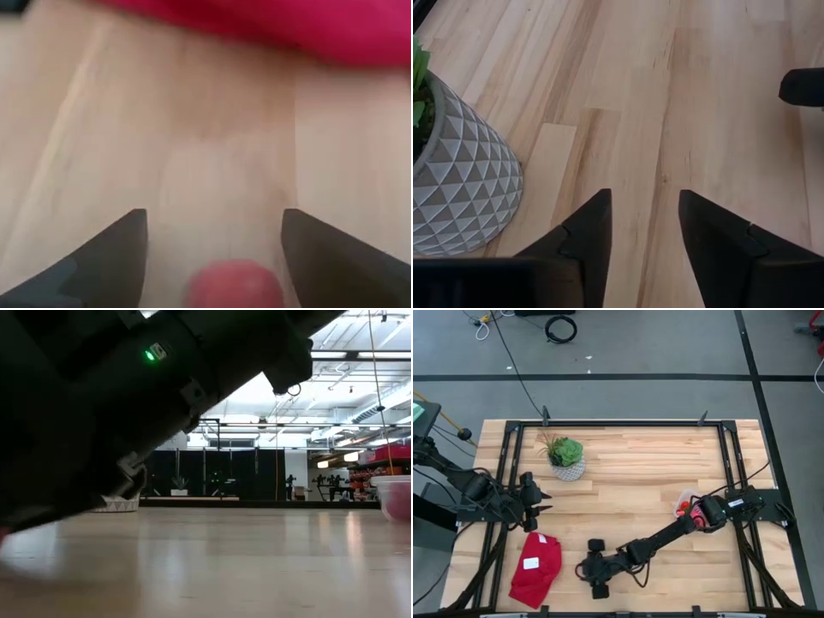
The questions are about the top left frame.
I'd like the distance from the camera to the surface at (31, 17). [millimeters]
177 mm
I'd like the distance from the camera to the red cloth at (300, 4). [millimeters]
132 mm
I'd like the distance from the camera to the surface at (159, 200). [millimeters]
121 mm
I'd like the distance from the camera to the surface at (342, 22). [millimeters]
136 mm
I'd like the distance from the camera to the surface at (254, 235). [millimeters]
114 mm
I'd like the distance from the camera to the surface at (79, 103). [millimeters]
145 mm
